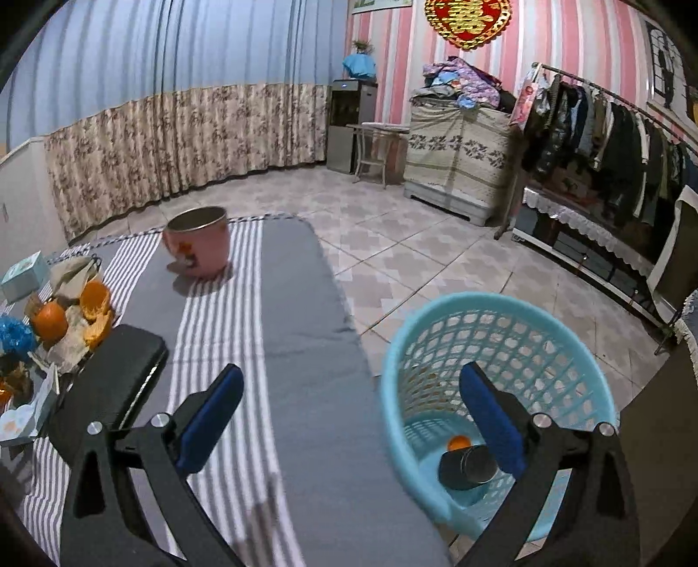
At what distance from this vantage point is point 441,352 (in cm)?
30.0

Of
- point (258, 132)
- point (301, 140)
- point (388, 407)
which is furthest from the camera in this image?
point (301, 140)

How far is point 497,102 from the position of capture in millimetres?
1338

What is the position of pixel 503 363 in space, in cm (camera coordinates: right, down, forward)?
(19.8, 10.0, 29.6)

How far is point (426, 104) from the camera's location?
1.595 meters

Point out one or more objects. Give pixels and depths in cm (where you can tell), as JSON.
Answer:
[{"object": "black case", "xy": [113, 361]}, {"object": "dark can", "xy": [467, 469], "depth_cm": 25.7}, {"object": "orange scrap", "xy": [458, 443], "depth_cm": 34.1}, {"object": "turquoise basket", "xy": [501, 313], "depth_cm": 27.3}]

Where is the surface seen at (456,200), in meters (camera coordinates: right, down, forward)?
(0.789, -0.635, 1.821)

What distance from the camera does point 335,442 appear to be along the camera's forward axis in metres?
0.160

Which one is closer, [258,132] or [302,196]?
[302,196]

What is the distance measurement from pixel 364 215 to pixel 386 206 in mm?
274

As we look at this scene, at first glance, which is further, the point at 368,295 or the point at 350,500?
the point at 368,295

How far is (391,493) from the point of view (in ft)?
0.429

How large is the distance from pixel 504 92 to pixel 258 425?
2.338 m

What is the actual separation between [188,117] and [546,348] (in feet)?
8.460

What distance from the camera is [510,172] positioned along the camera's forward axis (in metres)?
1.609

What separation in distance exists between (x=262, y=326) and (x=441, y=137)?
6.390ft

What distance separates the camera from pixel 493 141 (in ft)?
4.670

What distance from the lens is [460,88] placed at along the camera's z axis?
1377mm
